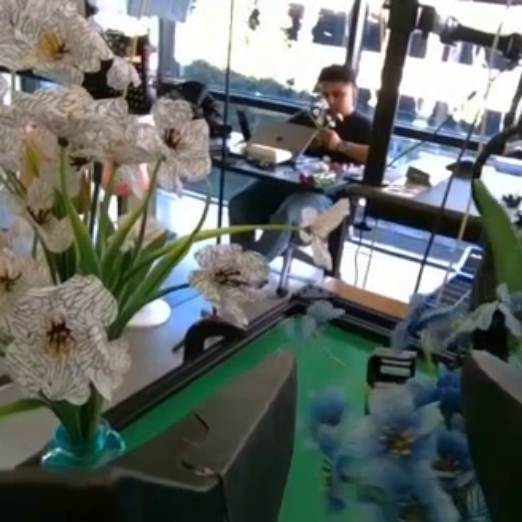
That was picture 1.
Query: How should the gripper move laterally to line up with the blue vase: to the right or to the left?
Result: left
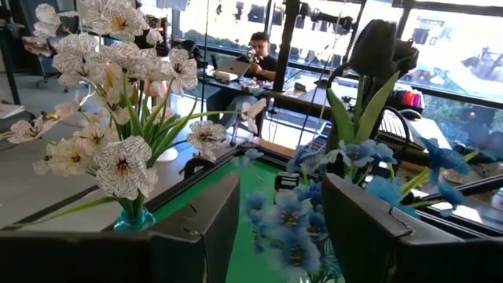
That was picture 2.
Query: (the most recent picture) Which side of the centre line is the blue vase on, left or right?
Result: left
